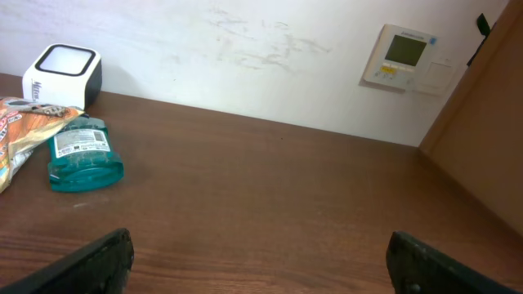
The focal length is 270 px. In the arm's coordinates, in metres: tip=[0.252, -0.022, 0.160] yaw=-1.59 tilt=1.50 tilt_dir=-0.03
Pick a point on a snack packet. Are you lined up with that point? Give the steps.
Snack packet: at (31, 121)
Where the gripper would land if lowered straight down: below the image
Error right in the image: about -0.255 m
Error up in the image: about 0.218 m
Image right, in the arm's axes = (cos(yaw), sin(yaw)) = (cos(-1.59), sin(-1.59)) = (-0.019, -1.000)
Image up, in the arm's axes = (-sin(yaw), cos(yaw)) = (1.000, -0.019)
Move = error right * image right + error up * image up = -0.255 * (-0.019, -1.000) + 0.218 * (1.000, -0.019) = (0.223, 0.251) m
New position = tip + move = (0.252, -0.022) + (0.223, 0.251) = (0.475, 0.229) m
Distance to move = sqrt(0.223^2 + 0.251^2) = 0.336 m
Lined up (within 0.02 m)? 0.336 >= 0.02, so no
